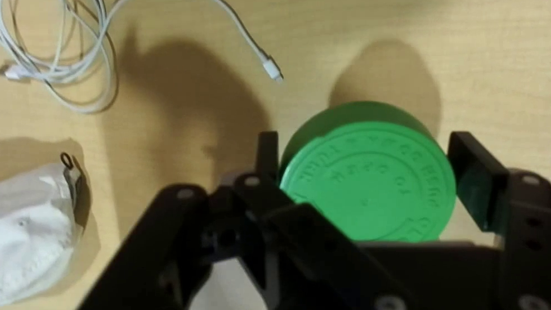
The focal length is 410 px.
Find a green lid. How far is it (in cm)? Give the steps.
Location: (367, 167)
Opposite edges: (304, 125), (447, 222)
Size in the image = √((447 - 304)² + (222 - 125)²) = 173 px
True size ≈ 6.5 cm
Depth = focal length · true size / size in the image = 410 · 6.5 / 173 = 15.4 cm
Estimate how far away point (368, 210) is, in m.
0.16
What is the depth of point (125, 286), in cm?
8.1
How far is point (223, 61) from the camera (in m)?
0.37
